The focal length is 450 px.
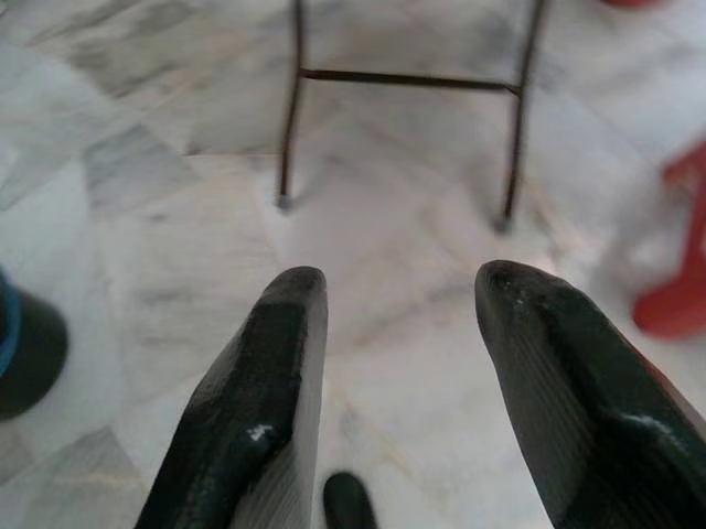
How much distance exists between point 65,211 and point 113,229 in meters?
0.122

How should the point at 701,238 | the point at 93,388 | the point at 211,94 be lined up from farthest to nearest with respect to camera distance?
1. the point at 211,94
2. the point at 93,388
3. the point at 701,238

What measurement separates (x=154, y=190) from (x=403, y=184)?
1.666 ft

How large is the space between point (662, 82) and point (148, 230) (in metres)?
1.069

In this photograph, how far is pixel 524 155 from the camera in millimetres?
868

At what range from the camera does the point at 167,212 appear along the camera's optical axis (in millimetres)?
901

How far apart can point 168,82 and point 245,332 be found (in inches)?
43.89

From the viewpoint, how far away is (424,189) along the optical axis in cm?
86.3

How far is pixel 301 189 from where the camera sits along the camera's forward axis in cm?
88.8

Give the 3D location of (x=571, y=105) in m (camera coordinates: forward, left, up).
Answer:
(0.892, -0.446, 0.306)

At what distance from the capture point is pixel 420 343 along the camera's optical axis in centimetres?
75.4

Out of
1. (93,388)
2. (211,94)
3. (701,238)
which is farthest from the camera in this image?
(211,94)

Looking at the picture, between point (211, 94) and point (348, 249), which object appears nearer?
point (348, 249)

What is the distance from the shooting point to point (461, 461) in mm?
677

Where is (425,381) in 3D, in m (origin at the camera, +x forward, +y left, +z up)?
(0.727, -0.122, -0.202)

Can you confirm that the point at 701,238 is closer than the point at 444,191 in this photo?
Yes

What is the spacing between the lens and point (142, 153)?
95.6 centimetres

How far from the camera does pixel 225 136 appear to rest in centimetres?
95.0

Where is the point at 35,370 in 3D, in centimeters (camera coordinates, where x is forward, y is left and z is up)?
(78.5, 55.2, -20.0)

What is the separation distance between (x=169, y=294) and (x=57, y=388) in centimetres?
26.8

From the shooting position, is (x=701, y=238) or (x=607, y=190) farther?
(x=607, y=190)

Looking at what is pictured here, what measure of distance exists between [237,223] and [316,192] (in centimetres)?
16.5

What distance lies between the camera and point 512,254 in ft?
2.635
